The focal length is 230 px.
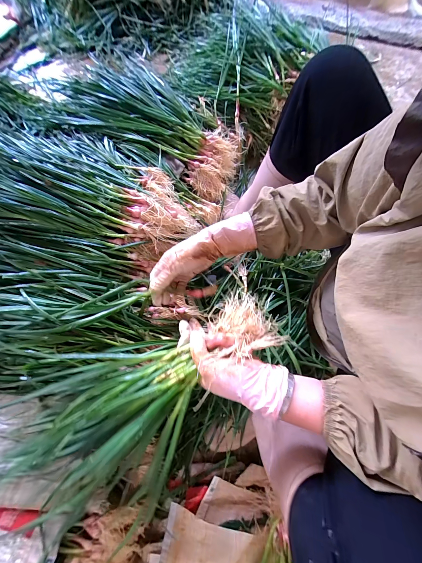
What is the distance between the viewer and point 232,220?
395 mm

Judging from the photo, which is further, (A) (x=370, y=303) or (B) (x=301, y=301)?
(B) (x=301, y=301)

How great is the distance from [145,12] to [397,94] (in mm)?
1154

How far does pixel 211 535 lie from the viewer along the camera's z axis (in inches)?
18.96

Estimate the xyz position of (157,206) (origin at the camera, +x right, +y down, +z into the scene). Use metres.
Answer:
(-0.119, -0.168, 0.523)

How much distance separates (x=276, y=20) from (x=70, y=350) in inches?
45.73

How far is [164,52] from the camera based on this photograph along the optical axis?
1036 mm

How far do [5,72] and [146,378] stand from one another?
1.417 m

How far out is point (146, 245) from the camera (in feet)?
1.769

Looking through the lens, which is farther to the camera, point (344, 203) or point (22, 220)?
point (22, 220)

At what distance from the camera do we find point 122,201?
0.533 meters

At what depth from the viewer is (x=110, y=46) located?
1010mm

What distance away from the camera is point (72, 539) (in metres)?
0.404

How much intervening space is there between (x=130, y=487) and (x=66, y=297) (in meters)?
0.400

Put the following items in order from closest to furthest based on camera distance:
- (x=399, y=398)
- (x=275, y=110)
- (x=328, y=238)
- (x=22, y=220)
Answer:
(x=399, y=398) → (x=328, y=238) → (x=22, y=220) → (x=275, y=110)

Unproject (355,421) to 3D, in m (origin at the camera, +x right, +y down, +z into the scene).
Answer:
(0.164, 0.160, 0.266)

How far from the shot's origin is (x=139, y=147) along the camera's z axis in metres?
0.690

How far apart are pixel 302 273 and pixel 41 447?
2.126ft

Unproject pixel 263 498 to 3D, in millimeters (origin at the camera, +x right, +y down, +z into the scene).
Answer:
(123, 506, 547)

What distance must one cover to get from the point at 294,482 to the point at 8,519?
475 millimetres

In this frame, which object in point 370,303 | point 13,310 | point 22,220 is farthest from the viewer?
point 22,220

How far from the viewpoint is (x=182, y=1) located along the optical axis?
3.391ft
